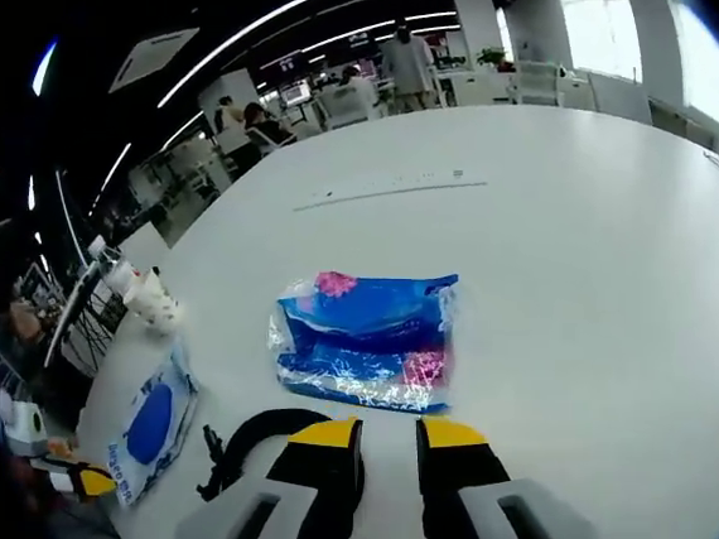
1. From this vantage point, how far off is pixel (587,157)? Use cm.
29.9 cm
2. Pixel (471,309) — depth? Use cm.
18.3 cm
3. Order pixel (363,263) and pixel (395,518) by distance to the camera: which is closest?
pixel (395,518)
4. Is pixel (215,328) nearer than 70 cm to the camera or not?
yes
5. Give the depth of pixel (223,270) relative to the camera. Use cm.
36.4 cm
